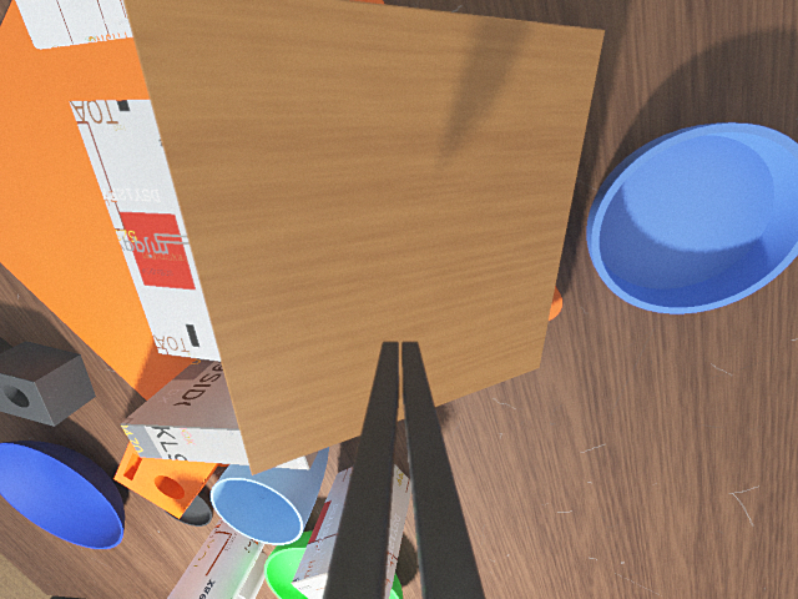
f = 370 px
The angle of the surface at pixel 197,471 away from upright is 90 deg.
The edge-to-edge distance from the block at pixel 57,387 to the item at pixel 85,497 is 2.3 inches.
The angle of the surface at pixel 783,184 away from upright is 9 deg.
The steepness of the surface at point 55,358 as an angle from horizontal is 90 deg.
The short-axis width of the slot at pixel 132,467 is 0.4 inches.
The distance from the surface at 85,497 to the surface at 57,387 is 9.3 inches.
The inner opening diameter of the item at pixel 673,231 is 3.4 inches.
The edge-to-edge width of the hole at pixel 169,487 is 1.3 inches.
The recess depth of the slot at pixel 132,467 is 0.4 inches.
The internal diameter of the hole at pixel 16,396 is 1.0 inches.
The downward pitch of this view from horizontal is 61 deg.
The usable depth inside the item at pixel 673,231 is 0.8 inches.
